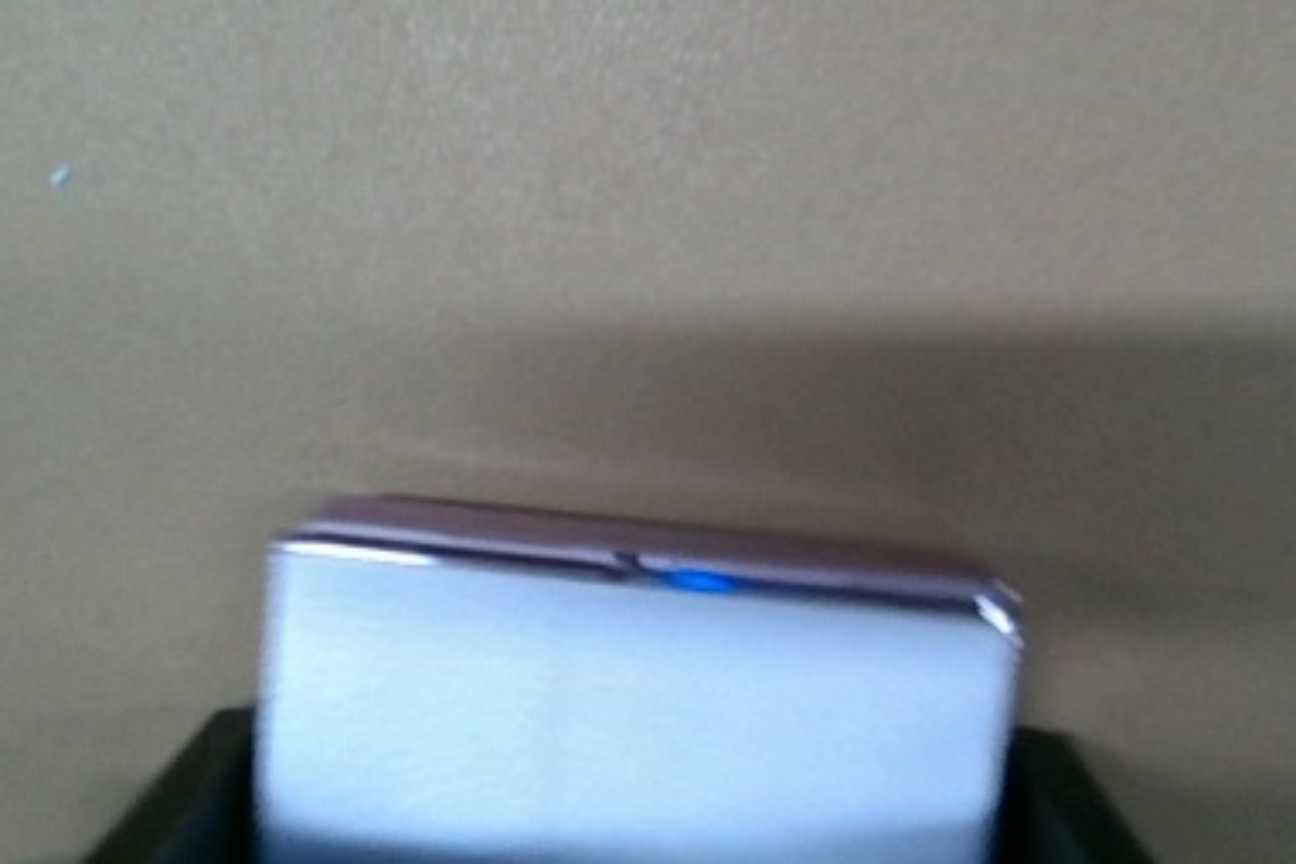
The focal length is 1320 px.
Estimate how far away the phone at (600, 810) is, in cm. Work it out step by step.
Real size: about 7.2 cm
Edge pixels: (257, 787), (987, 838)
Size in the image = sqrt((987 - 257)^2 + (838 - 787)^2) = 732 px
Depth = focal length * real size / size in the image = 1320 * 7.2 / 732 = 13.0 cm
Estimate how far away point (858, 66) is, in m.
0.140
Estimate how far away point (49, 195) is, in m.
0.147
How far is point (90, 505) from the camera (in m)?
0.148
